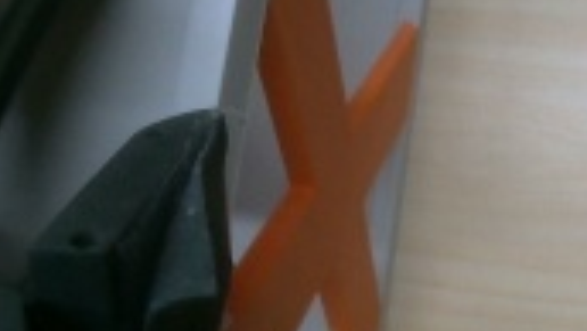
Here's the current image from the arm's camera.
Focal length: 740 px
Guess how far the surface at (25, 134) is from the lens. 15.2cm
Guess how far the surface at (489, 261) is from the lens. 28.9cm
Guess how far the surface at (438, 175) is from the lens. 29.9cm
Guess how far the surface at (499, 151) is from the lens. 29.2cm
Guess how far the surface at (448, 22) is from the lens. 30.3cm
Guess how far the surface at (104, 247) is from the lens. 7.0cm
